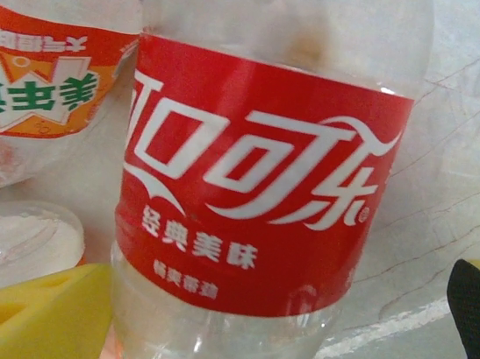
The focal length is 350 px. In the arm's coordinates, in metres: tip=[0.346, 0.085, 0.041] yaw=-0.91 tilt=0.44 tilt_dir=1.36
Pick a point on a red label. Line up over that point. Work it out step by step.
Red label: at (258, 162)
Going straight down, the gripper lands at: (282, 279)
Error right in the image ≈ 0.003 m
Error up in the image ≈ 0.037 m
Image right, in the arm's axes = (cos(yaw), sin(yaw)) = (cos(-0.91), sin(-0.91)) = (0.614, -0.790)
Image up, in the arm's axes = (-sin(yaw), cos(yaw)) = (0.790, 0.614)
Move = error right × image right + error up × image up = 0.003 × (0.614, -0.790) + 0.037 × (0.790, 0.614) = (0.031, 0.020) m
New position = tip + move = (0.346, 0.085) + (0.031, 0.020) = (0.377, 0.105) m
Distance to move = √(0.031² + 0.020²) = 0.037 m
Lined up before moving (within 0.02 m)? 0.037 ≥ 0.02, so no
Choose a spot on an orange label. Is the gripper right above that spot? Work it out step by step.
Orange label: at (59, 67)
Going straight down, the gripper lands at: (282, 279)
Error right in the image ≈ -0.058 m
Error up in the image ≈ 0.058 m
Image right, in the arm's axes = (cos(yaw), sin(yaw)) = (cos(-0.91), sin(-0.91)) = (0.614, -0.790)
Image up, in the arm's axes = (-sin(yaw), cos(yaw)) = (0.790, 0.614)
Move = error right × image right + error up × image up = -0.058 × (0.614, -0.790) + 0.058 × (0.790, 0.614) = (0.010, 0.081) m
New position = tip + move = (0.346, 0.085) + (0.010, 0.081) = (0.356, 0.166) m
Distance to move = √(0.010² + 0.081²) = 0.082 m
Lined up (within 0.02 m)? 0.082 ≥ 0.02, so no
